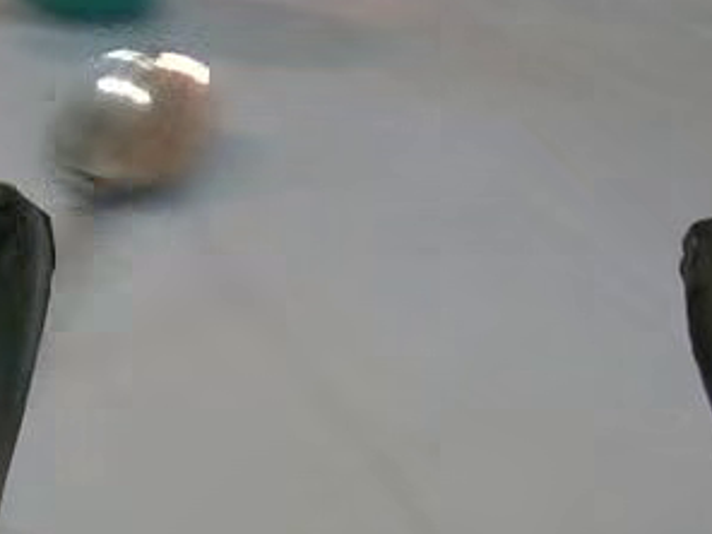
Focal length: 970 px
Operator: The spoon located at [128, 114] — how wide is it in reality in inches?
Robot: 1.9 inches
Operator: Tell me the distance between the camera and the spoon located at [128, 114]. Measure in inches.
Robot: 10.7 inches
